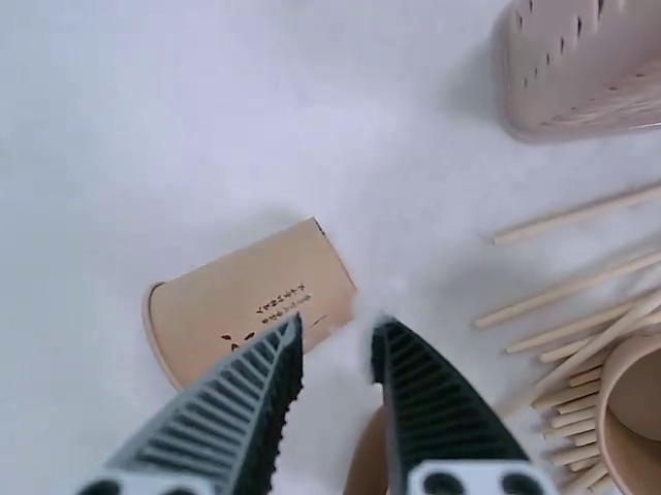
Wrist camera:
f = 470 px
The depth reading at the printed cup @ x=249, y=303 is 19.5 cm.
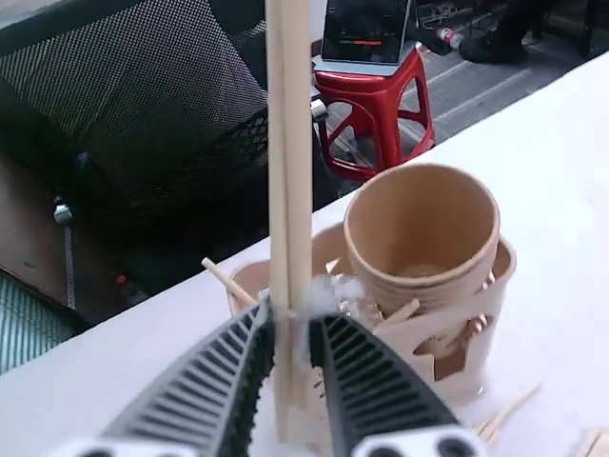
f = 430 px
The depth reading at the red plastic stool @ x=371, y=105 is 114.4 cm.
